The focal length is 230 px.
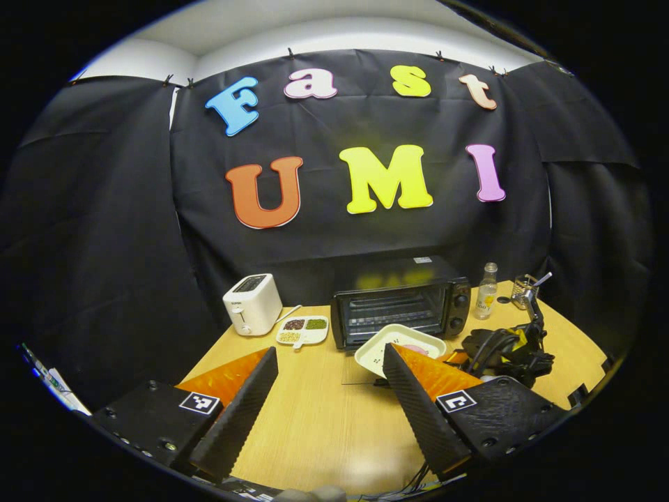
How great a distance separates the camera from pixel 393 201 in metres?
0.812

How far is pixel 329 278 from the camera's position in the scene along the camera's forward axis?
86.3 cm

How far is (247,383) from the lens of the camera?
0.291 ft

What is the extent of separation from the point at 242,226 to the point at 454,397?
89.0 centimetres

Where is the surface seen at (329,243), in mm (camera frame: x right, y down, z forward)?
(-20, -32, 844)

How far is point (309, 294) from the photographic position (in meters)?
0.881

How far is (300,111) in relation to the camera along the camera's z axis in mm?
732

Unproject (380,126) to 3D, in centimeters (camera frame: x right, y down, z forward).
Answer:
(18.4, -56.9, 75.3)

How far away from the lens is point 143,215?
0.585 m

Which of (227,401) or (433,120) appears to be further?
(433,120)

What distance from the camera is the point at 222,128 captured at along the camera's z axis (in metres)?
0.732

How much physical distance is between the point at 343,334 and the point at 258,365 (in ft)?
1.451

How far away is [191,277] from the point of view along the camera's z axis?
2.574 ft

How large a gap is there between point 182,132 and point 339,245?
0.931 metres

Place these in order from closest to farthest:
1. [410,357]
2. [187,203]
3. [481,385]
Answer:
[481,385]
[410,357]
[187,203]

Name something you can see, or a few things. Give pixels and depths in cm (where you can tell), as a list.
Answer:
- white toaster (252, 303): 59.2 cm
- small metal rack (521, 288): 52.0 cm
- black electric oven (400, 307): 63.0 cm
- wooden table (306, 424)
- clear bottle (486, 291)

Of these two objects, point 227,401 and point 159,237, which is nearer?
point 227,401

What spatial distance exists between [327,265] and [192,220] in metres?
0.601
